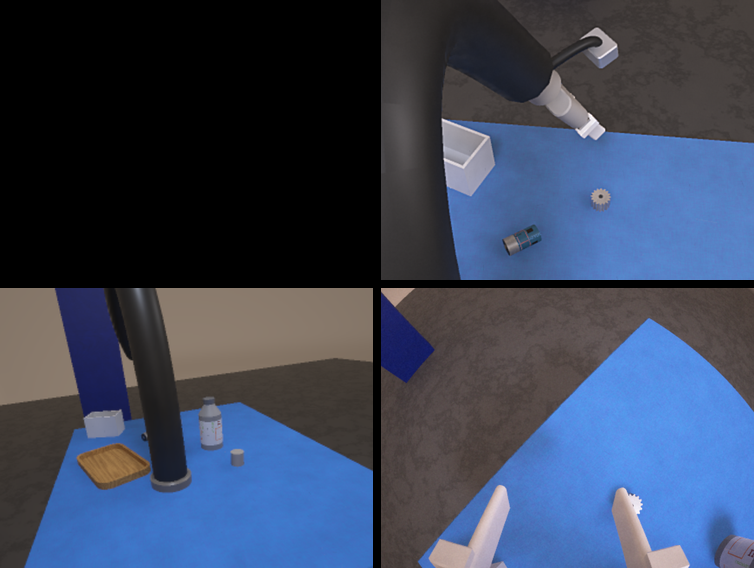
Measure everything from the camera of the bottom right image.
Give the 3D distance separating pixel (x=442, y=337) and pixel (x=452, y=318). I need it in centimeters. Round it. 26 centimeters
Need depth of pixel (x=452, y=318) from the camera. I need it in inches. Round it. 49 inches
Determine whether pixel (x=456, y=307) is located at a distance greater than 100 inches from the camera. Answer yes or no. no
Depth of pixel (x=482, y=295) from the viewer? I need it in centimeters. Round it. 131 centimeters
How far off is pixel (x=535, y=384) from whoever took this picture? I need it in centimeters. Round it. 98 centimeters
